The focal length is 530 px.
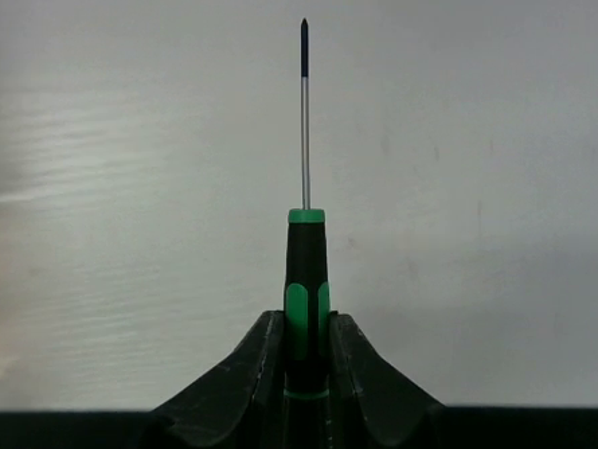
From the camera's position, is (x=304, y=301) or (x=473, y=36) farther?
(x=473, y=36)

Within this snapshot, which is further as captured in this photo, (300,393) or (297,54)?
(297,54)

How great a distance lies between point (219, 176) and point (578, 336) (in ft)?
0.57

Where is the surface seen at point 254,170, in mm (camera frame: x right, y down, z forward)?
(-18, -23, 223)

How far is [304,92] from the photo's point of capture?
0.22 m

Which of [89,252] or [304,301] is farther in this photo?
[89,252]

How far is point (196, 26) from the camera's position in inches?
8.73

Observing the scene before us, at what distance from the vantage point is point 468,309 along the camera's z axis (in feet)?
0.76

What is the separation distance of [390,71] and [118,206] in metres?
0.13

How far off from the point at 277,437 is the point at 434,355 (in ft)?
0.43

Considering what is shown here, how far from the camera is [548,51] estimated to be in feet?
0.77

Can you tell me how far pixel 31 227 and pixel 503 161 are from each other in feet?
0.66

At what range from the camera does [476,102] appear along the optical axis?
23.1 centimetres

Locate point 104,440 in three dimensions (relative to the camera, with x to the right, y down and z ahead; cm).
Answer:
(-1.2, 1.4, 3.3)

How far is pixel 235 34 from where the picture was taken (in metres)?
0.22

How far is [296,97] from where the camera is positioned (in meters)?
0.23

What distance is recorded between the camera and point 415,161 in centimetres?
22.9

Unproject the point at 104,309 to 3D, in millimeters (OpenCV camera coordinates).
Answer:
(-81, 35, 219)

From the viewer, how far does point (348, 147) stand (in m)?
0.23

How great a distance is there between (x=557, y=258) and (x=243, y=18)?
0.17m

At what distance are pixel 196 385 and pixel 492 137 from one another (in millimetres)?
186
